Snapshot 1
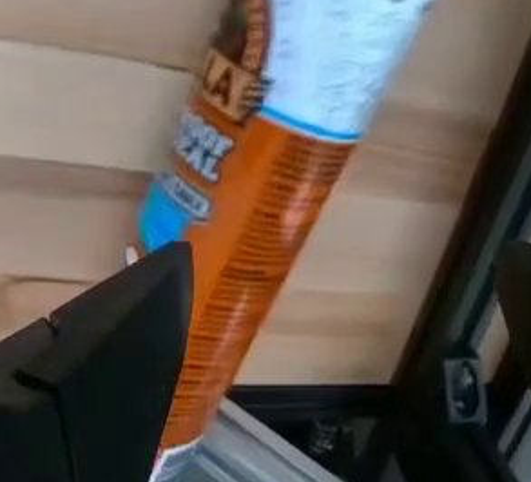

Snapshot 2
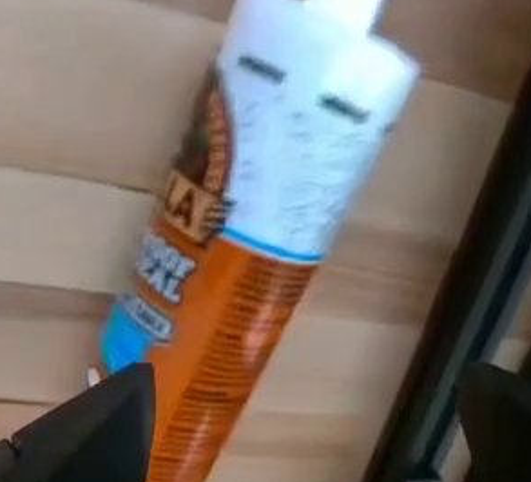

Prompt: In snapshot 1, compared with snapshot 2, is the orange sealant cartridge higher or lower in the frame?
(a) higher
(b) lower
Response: a

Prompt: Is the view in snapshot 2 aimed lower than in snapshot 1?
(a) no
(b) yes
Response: a

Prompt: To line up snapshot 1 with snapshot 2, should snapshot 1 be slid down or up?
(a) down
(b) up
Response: a

